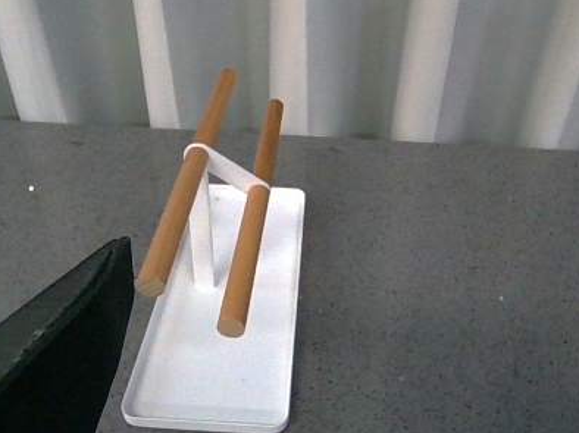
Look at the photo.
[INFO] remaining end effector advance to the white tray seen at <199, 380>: 18.9 centimeters
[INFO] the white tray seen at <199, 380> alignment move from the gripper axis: left by 8.8 centimeters, down by 27.6 centimeters
